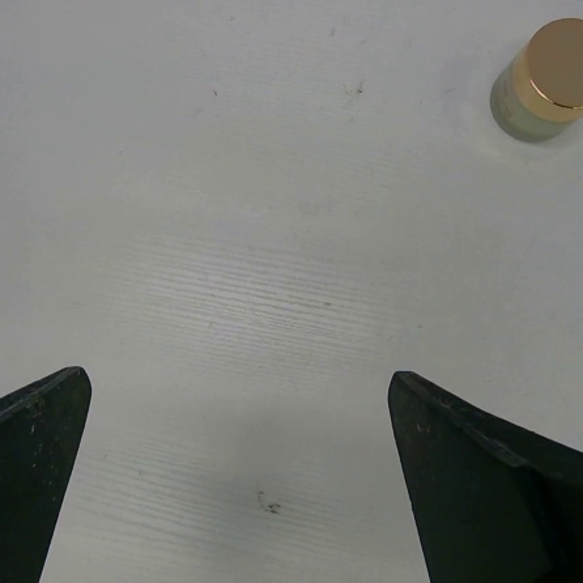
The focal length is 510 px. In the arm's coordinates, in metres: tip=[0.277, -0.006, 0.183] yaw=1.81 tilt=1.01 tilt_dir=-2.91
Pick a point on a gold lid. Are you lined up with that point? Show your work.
Gold lid: pixel (564, 67)
Spot straight below the gripper: (244, 384)
Gap right in the image ≈ 0.181 m
Gap up in the image ≈ 0.180 m
Image right, in the arm's axes = (cos(yaw), sin(yaw)) = (cos(1.81), sin(1.81)) = (-0.237, 0.972)
Image up, in the arm's axes = (-sin(yaw), cos(yaw)) = (-0.972, -0.237)
Move = gap right × image right + gap up × image up = 0.181 × (-0.237, 0.972) + 0.180 × (-0.972, -0.237) = (-0.218, 0.133) m
Target = tip + move = (0.277, -0.006) + (-0.218, 0.133) = (0.059, 0.127) m
Length of the move = √((-0.218)² + 0.133²) = 0.255 m
Lined up (within 0.02 m)? 0.255 ≥ 0.02, so no
